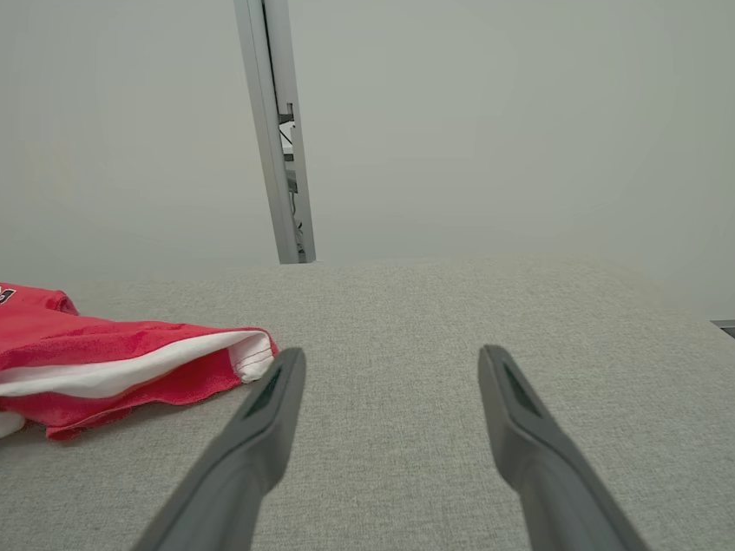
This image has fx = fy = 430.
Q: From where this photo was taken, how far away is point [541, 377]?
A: Roughly 270 mm
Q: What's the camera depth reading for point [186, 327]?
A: Roughly 262 mm
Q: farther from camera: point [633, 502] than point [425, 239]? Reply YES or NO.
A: NO
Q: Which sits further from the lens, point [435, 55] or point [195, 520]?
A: Point [435, 55]
